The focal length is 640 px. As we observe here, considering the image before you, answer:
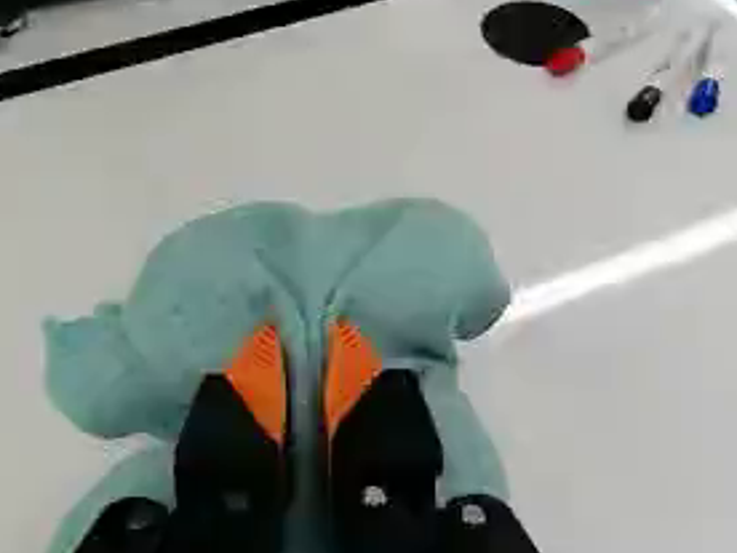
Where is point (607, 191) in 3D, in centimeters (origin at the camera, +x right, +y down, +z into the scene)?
(16.1, -5.9, 45.6)

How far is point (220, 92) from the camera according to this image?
484 mm

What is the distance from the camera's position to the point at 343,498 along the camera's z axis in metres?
0.135

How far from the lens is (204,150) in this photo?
1.472ft

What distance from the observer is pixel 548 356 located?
1.252 feet

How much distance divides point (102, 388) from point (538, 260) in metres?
0.300

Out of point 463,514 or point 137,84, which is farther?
point 137,84

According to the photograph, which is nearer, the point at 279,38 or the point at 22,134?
the point at 22,134

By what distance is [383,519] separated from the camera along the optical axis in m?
0.127

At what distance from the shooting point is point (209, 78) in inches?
19.29

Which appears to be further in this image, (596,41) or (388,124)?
(596,41)

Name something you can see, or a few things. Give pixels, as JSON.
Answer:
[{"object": "green towel", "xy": [423, 273]}]

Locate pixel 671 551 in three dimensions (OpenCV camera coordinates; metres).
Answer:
(0.143, 0.131, 0.330)

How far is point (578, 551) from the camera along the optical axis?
32.5cm

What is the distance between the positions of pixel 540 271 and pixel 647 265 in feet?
0.224

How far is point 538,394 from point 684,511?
0.086m

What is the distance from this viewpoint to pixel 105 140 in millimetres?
447

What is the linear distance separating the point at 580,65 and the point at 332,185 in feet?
0.781
